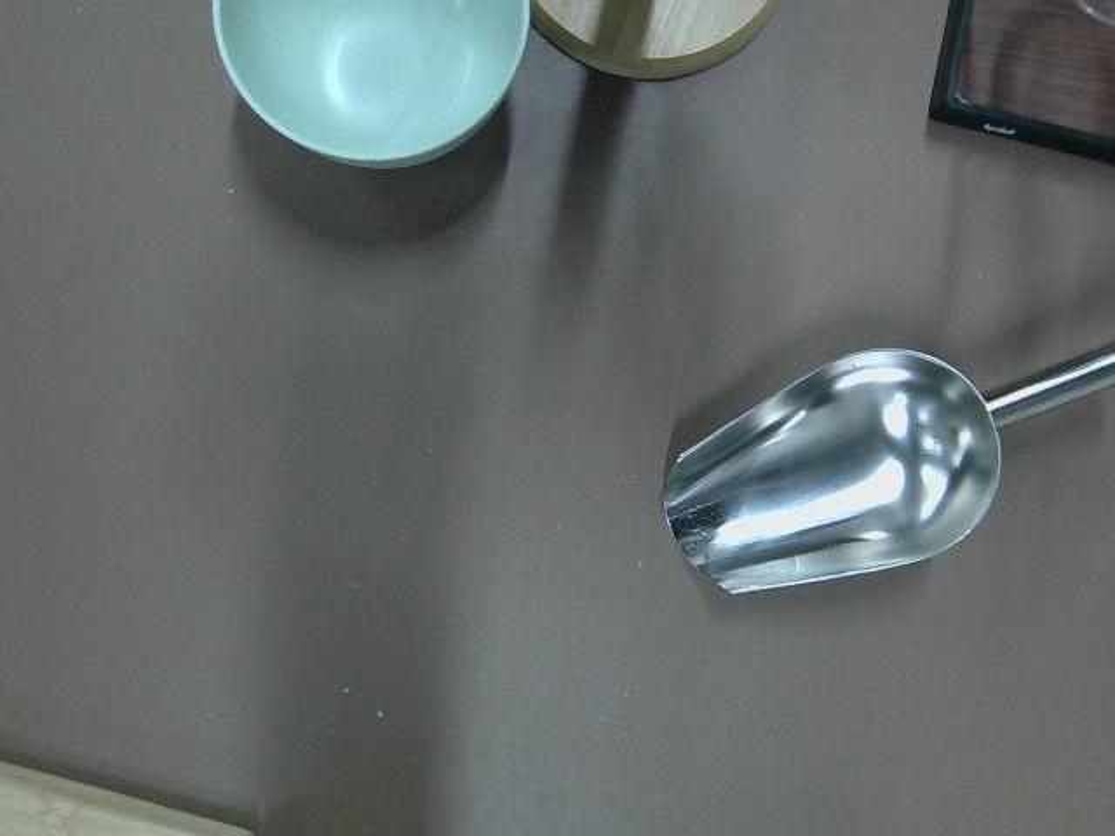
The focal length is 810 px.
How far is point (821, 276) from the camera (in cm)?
40.2
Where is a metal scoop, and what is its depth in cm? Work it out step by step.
Position in the image: (835, 471)
Edge pixels: (872, 350), (917, 561)
Span in the image = √((917 − 872)² + (561 − 350)²) = 216 px
Actual span ≈ 9.7 cm
Distance = focal length × actual span / span in the image = 810 × 9.7 / 216 = 36.4 cm
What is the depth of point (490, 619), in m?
0.39
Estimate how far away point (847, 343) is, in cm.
40.1
